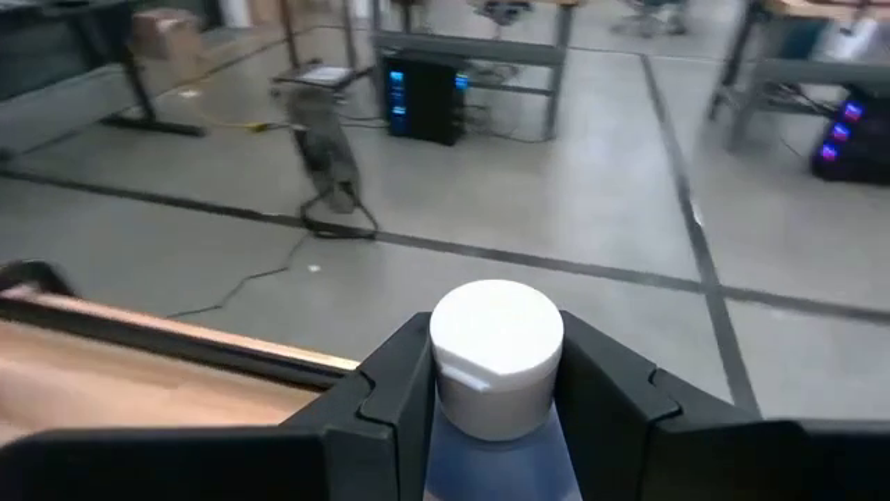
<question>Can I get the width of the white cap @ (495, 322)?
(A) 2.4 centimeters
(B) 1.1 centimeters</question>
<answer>A</answer>
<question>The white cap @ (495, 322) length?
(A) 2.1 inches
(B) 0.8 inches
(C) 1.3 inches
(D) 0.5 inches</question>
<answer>C</answer>
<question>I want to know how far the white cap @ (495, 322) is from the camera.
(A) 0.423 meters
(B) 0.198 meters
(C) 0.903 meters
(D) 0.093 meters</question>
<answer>D</answer>
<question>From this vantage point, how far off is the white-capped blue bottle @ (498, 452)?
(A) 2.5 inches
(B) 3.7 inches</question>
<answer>B</answer>
